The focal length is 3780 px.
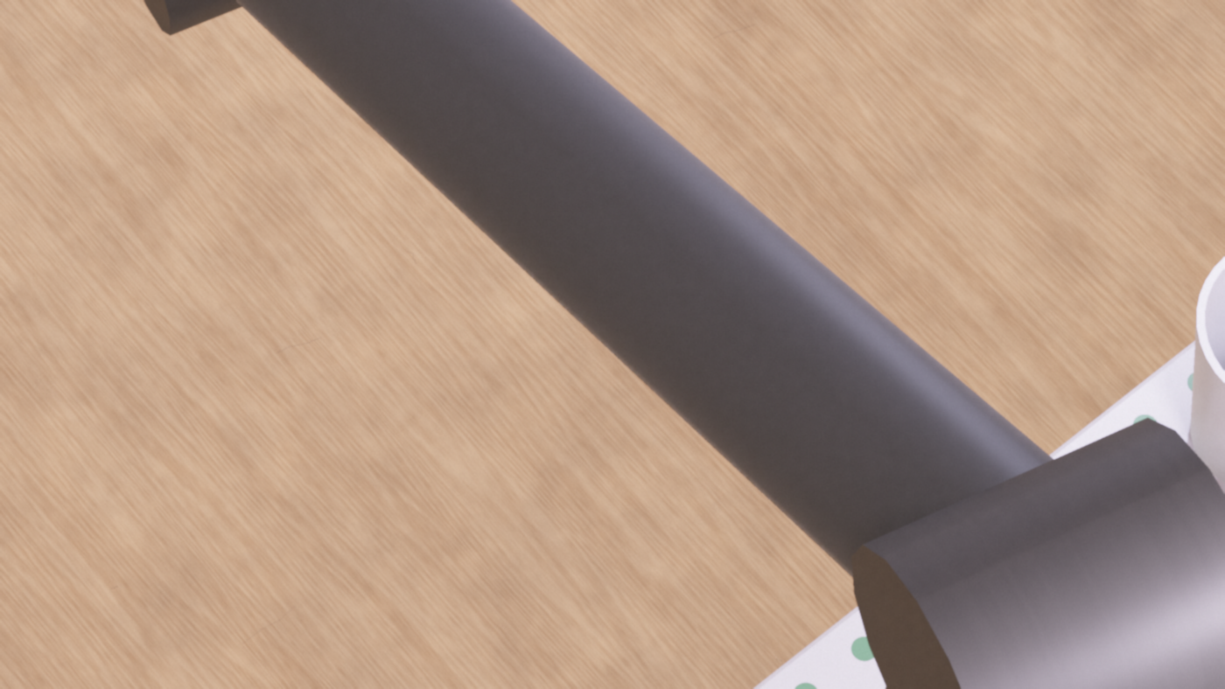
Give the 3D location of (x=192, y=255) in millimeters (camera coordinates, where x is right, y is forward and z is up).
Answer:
(-282, 2528, 59)

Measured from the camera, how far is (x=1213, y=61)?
2.598 meters

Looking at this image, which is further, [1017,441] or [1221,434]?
[1221,434]

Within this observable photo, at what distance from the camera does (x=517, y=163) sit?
1.049m

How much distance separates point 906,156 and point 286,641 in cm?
53.9

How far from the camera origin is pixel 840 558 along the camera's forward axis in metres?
0.951

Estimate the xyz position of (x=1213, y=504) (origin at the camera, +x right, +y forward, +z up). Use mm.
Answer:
(142, 895, -38)

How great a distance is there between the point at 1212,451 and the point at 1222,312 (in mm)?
56

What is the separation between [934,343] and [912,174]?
0.128 m

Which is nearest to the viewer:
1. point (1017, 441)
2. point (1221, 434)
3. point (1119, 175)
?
point (1017, 441)

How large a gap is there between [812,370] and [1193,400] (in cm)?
51.9

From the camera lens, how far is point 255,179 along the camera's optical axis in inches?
100.53

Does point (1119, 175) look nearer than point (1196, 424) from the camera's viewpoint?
No

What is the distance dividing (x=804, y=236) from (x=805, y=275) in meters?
1.550

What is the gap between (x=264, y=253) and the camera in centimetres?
252.9

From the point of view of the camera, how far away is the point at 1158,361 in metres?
2.498

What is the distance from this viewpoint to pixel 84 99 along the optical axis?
8.464ft

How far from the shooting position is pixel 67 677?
2397 mm

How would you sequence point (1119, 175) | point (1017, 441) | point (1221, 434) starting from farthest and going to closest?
1. point (1119, 175)
2. point (1221, 434)
3. point (1017, 441)

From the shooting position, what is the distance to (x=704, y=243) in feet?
3.287

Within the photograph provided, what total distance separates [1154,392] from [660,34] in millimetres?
1156

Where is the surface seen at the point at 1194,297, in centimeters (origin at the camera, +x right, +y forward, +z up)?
(38.8, 251.8, 3.1)

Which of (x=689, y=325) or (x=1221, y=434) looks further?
(x=1221, y=434)
